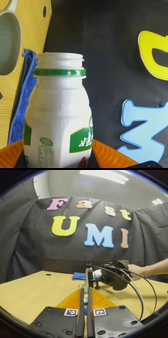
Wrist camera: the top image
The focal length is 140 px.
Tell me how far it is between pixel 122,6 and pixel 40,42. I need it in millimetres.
542 mm.
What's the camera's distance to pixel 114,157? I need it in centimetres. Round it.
9 cm.
